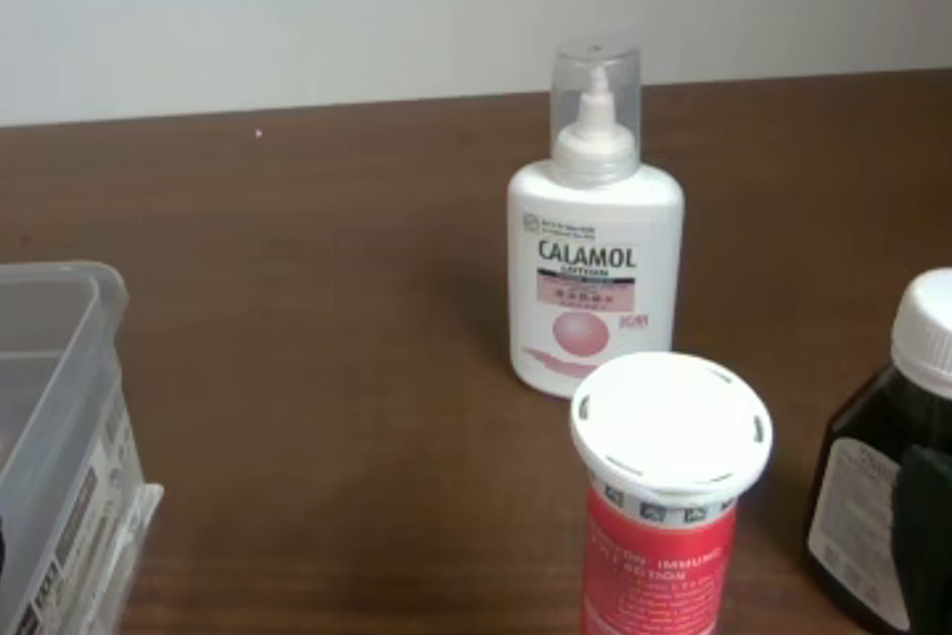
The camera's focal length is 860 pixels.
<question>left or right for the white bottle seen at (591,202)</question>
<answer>Right.</answer>
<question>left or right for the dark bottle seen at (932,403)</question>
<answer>Right.</answer>
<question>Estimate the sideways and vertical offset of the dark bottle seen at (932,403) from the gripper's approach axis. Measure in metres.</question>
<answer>Right by 0.13m, down by 0.06m.</answer>
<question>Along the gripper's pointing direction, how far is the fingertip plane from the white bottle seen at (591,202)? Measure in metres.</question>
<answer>0.20m.</answer>
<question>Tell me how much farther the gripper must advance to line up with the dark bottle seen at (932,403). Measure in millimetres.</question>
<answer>101mm.</answer>
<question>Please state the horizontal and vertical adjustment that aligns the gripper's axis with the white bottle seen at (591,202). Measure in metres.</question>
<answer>Right by 0.06m, down by 0.05m.</answer>
